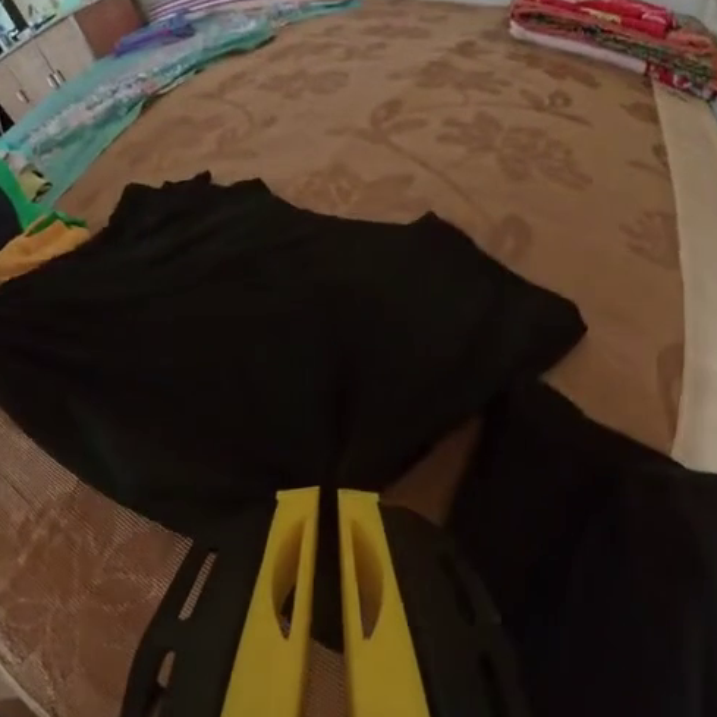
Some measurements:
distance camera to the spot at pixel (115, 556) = 23.1 centimetres
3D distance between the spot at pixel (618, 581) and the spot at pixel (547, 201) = 36.3 centimetres
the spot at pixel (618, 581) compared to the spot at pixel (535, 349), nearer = the spot at pixel (618, 581)
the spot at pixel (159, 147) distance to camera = 61.3 centimetres
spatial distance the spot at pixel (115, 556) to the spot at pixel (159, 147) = 63.7 centimetres
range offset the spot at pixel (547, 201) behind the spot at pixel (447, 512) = 17.7 centimetres
